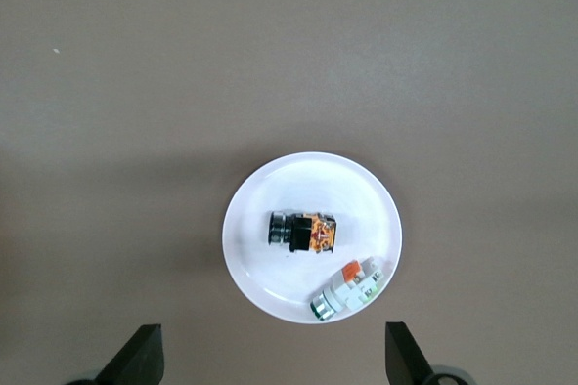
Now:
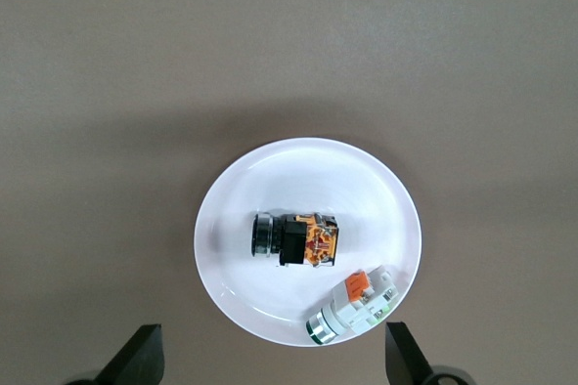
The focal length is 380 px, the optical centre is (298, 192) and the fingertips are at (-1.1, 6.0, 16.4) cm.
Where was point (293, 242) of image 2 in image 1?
[301, 235]
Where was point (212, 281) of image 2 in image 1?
[236, 268]
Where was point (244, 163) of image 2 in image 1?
[261, 173]
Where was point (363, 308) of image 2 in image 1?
[356, 287]
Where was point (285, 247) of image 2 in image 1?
[294, 238]
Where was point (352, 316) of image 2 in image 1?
[347, 293]
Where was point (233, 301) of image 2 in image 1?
[252, 285]
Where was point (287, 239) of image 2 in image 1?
[296, 232]
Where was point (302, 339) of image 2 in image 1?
[307, 317]
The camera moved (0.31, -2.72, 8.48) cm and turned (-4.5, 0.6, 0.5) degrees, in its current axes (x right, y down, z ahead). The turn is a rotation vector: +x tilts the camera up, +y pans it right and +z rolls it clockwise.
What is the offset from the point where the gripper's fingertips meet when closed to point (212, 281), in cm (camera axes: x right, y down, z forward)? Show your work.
Match in image 1: (236, 268)
Lens distortion: small
Without the rotation = (236, 268) rotated by (4.5, -0.6, -0.5) degrees = (233, 238)
Shift in y = 238 - 281 = -43 px
Pixels from centre = 238 - 192 = 46 px
Depth = (focal length * move down - pixels from centre * move ahead) / shift = (380 * (-2.72) - 46 * 8.48) / (-43) = (-1033.6 - 390.08) / (-43) = -1423.68 / (-43) = 33.1 cm
Right of the camera = (x - centre x) * depth / focal length = (212 - 298) * 33.1 / 380 = -7.5 cm
Down from the camera = (y - centre y) * depth / focal length = (281 - 192) * 33.1 / 380 = 7.8 cm
Offset = (right, down, depth) - fingertips = (-7.5, 7.8, 33.1) - (-1.1, 6.0, 16.4) = (-6.4, 1.8, 16.7) cm
If I closed now, would that point be between the fingertips? no
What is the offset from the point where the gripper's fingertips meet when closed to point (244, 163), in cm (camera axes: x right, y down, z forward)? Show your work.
Match in image 1: (261, 173)
Lens distortion: small
Without the rotation = (261, 173) rotated by (4.5, -0.6, -0.5) degrees = (256, 143)
Shift in y = 143 - 163 = -20 px
Pixels from centre = 143 - 192 = -49 px
Depth = (focal length * move down - pixels from centre * move ahead) / shift = (380 * (-2.72) - (-49) * 8.48) / (-20) = (-1033.6 - (-415.52)) / (-20) = -618.08 / (-20) = 30.9 cm
Right of the camera = (x - centre x) * depth / focal length = (244 - 298) * 30.9 / 380 = -4.4 cm
Down from the camera = (y - centre y) * depth / focal length = (163 - 192) * 30.9 / 380 = -2.4 cm
Offset = (right, down, depth) - fingertips = (-4.4, -2.4, 30.9) - (-1.1, 6.0, 16.4) = (-3.3, -8.4, 14.5) cm
If I closed now, would that point be between the fingertips? no
